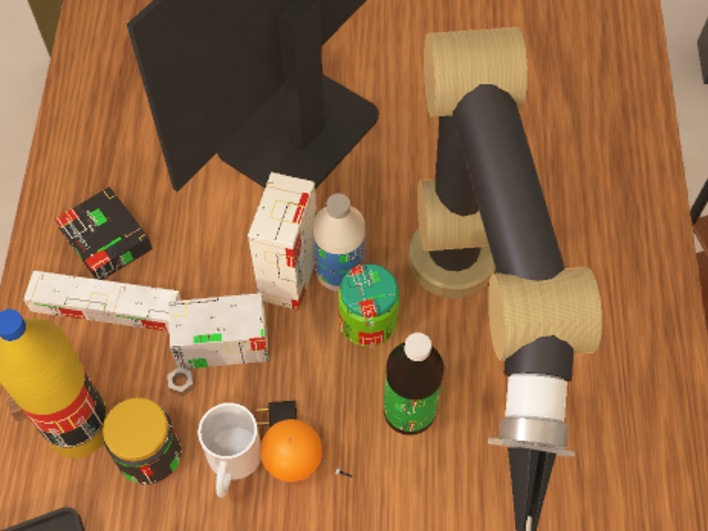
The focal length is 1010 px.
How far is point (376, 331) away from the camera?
1.34m

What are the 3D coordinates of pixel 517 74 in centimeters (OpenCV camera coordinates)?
(17.9, -20.9, 112.1)

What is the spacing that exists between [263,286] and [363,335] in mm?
153

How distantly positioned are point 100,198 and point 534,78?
698 millimetres

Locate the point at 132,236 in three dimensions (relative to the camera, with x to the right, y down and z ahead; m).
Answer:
(-0.314, -0.041, 1.429)

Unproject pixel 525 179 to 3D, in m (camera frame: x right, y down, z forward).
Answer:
(0.185, -0.092, 1.102)

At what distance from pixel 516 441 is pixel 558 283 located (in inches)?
6.75

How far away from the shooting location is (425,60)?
1180 mm

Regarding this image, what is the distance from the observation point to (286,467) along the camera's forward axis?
1236mm

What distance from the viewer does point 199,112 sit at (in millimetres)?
1273

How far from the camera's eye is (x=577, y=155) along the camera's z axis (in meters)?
1.54

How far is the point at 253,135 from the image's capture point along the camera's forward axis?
1.55m

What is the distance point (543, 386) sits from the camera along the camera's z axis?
105.4 cm

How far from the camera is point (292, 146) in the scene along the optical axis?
153.8cm

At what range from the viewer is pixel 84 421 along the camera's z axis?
1232mm
